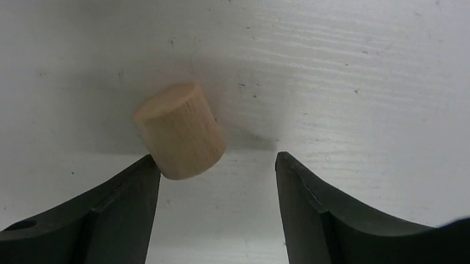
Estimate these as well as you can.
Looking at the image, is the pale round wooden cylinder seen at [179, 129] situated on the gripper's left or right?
Easy: left.
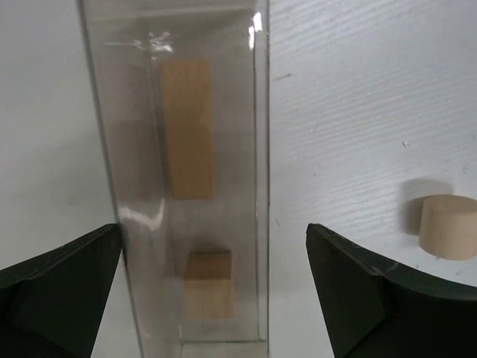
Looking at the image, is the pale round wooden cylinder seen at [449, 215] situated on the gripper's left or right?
Easy: right.
